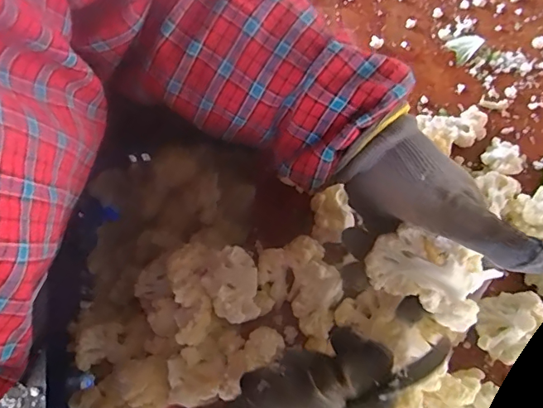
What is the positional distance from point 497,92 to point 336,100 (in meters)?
0.26

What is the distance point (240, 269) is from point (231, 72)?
151 millimetres

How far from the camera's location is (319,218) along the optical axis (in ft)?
1.24

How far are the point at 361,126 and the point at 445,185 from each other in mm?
57

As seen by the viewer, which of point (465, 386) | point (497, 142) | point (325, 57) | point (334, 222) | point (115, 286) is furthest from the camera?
point (115, 286)

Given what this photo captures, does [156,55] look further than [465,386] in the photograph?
No

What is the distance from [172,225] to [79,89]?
0.758 feet

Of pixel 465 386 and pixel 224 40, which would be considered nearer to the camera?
pixel 224 40

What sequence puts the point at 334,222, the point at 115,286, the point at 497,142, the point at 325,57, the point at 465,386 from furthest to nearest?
the point at 115,286, the point at 497,142, the point at 334,222, the point at 465,386, the point at 325,57

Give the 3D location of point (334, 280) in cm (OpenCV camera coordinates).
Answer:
(4.7, 5.6, 34.0)

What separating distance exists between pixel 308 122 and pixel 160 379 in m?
0.24

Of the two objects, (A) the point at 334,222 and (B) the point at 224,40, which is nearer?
(B) the point at 224,40

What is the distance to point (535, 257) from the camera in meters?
0.23

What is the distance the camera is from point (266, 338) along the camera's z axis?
1.131 ft

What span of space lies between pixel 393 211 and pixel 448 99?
0.22 metres

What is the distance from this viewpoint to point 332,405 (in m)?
0.23

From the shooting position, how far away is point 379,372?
0.821ft

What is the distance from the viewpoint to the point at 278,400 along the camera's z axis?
0.763 feet

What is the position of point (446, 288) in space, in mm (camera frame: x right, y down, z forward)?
(104, 50, 275)

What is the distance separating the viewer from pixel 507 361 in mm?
340

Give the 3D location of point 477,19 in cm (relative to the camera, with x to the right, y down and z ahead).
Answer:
(21.1, -18.8, 47.3)

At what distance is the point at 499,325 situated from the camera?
355 mm

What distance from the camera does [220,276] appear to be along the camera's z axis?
36.0cm
